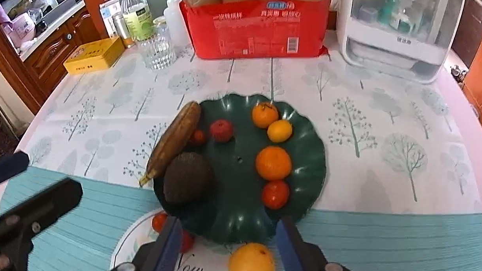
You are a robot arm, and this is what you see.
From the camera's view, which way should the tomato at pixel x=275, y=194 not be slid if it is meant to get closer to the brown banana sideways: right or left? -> Right.
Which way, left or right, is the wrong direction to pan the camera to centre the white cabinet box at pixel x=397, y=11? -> Left.
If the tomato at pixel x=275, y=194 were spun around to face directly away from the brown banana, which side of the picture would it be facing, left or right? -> Right.
